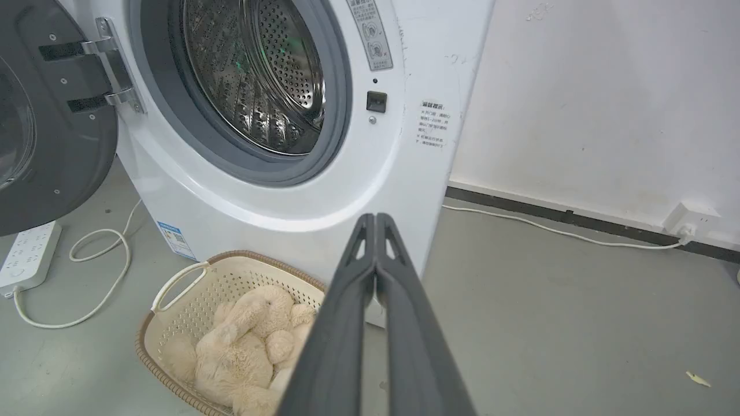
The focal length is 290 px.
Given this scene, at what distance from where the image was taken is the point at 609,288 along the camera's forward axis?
69.5 cm

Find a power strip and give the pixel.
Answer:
(26, 254)

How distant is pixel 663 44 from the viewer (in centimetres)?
55.9

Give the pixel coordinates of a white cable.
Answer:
(117,286)

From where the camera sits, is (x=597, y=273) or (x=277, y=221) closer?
(x=277, y=221)

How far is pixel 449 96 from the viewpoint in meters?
0.27

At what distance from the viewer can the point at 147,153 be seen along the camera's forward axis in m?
0.49

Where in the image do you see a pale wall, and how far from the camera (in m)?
[607, 86], 0.639 m

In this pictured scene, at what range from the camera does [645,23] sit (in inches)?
21.66

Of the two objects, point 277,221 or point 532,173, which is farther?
point 532,173

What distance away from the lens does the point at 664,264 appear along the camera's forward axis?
75.3 cm

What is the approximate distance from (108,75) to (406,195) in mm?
487

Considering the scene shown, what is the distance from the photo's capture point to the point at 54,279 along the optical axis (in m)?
0.67

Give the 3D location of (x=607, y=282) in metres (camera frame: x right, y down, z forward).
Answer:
(0.622, 0.203, 0.708)

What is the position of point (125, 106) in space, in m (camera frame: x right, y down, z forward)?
(-0.397, -0.160, 0.450)

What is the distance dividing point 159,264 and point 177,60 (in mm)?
521

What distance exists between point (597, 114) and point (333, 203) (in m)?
0.70

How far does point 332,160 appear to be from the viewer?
39.3 centimetres

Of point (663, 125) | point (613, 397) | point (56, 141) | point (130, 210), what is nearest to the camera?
point (56, 141)

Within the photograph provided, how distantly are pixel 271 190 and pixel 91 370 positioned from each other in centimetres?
50.8
